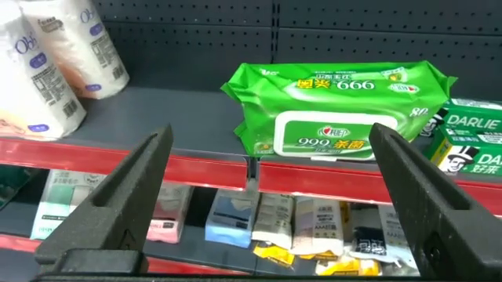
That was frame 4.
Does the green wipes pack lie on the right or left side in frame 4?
right
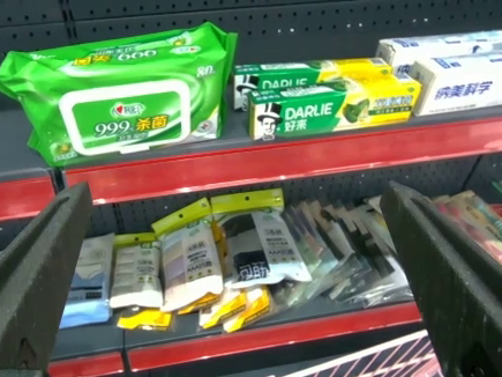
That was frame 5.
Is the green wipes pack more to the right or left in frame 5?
left
